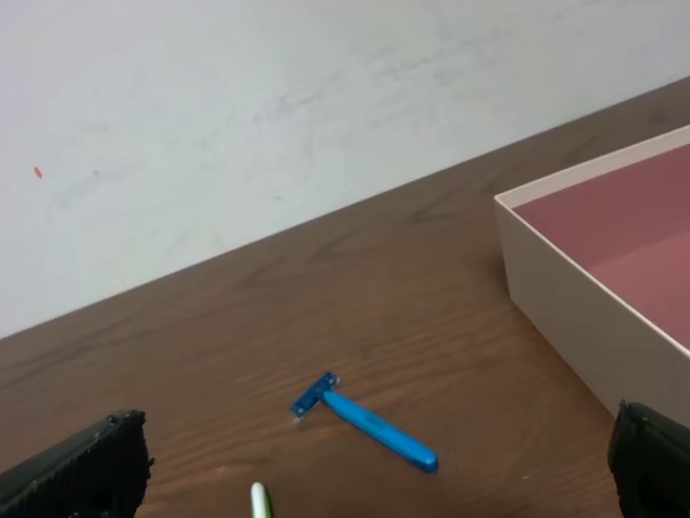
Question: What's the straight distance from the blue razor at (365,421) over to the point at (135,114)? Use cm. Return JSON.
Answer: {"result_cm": 42.0}

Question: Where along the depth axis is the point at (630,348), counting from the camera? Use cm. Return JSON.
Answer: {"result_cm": 22.6}

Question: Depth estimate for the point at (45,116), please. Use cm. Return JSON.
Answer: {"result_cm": 51.9}

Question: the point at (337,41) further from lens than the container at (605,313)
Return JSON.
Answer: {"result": true}

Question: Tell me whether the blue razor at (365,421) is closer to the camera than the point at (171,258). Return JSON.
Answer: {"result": true}

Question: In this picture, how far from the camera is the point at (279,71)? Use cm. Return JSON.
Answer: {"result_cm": 54.5}

